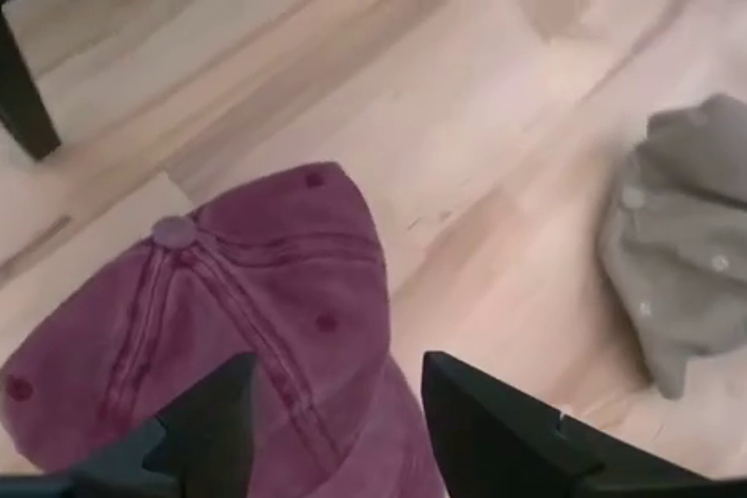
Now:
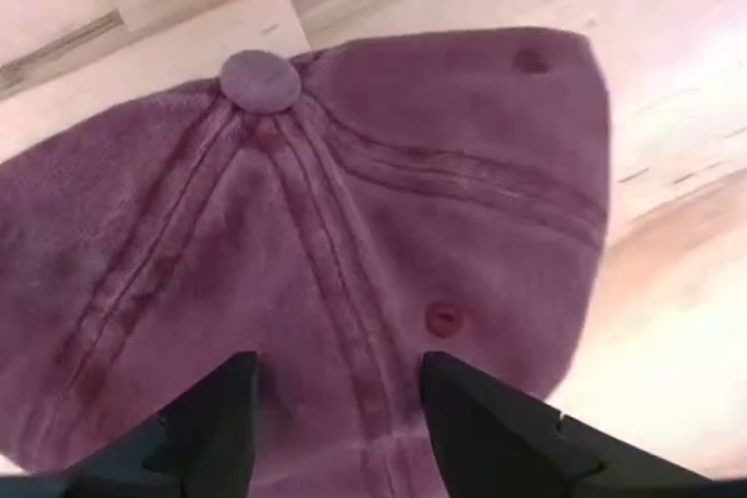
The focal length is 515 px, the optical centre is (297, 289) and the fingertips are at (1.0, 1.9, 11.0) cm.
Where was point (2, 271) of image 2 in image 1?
[61, 373]
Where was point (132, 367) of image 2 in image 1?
[143, 410]
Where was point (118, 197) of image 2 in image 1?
[116, 316]
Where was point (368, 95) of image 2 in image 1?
[237, 222]
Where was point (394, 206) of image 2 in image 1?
[276, 275]
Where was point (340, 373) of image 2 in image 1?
[262, 373]
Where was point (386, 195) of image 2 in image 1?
[268, 270]
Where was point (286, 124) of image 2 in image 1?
[195, 250]
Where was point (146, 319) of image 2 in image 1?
[146, 379]
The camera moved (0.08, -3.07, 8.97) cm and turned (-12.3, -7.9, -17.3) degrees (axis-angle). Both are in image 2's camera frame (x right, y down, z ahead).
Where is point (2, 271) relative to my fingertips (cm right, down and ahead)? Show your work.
In image 1: (61, 373)
Lens distortion: small
Without the rotation = (61, 373) rotated by (12.3, 7.9, 17.3) degrees = (144, 202)
Shift in x = 144 − 2 = 142 px
Pixels from centre = 144 − 297 = -153 px
Depth = (focal length × move right − pixels from centre × move ahead) / shift = (515 × 0.08 − (-153) × 8.97) / 142 = (41.2 − (-1372.41)) / 142 = 1413.61 / 142 = 10.0 cm
Right of the camera = (x − centre x) × depth / focal length = (2 − 297) × 10.0 / 515 = -5.7 cm
Down from the camera = (y − centre y) × depth / focal length = (271 − 289) × 10.0 / 515 = -0.3 cm
Offset = (right, down, depth) − fingertips = (-5.7, -0.3, 10.0) − (1.0, 1.9, 11.0) = (-6.7, -2.2, -1.0) cm
Between the fingers? no
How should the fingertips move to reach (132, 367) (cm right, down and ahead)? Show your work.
In image 1: (143, 410)
Lens distortion: small
Without the rotation = (143, 410) rotated by (12.3, 7.9, 17.3) degrees = (208, 259)
Shift in y = 259 − 367 = -108 px
Pixels from centre = 259 − 289 = -30 px
Depth = (focal length × move down − pixels from centre × move ahead) / shift = (515 × (-3.07) − (-30) × 8.97) / (-108) = (-1581.05 − (-269.1)) / (-108) = -1311.95 / (-108) = 12.1 cm
Right of the camera = (x − centre x) × depth / focal length = (132 − 297) × 12.1 / 515 = -3.9 cm
Down from the camera = (y − centre y) × depth / focal length = (367 − 289) × 12.1 / 515 = 1.8 cm
Offset = (right, down, depth) − fingertips = (-3.9, 1.8, 12.1) − (1.0, 1.9, 11.0) = (-4.9, -0.1, 1.1) cm
Between the fingers? maybe
